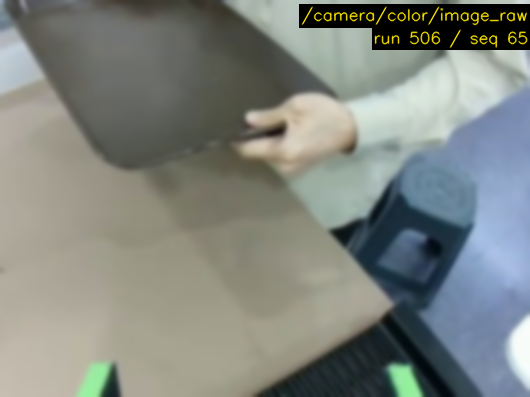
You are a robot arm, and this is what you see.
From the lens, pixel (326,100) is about 0.501m away.
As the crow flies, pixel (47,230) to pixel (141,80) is 0.237m.
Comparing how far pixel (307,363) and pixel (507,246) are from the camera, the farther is pixel (507,246).
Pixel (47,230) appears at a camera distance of 0.599m.
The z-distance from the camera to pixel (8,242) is 0.577m.
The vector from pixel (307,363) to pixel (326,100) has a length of 0.285m.
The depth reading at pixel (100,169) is 0.684m.
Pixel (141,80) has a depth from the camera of 0.543m.
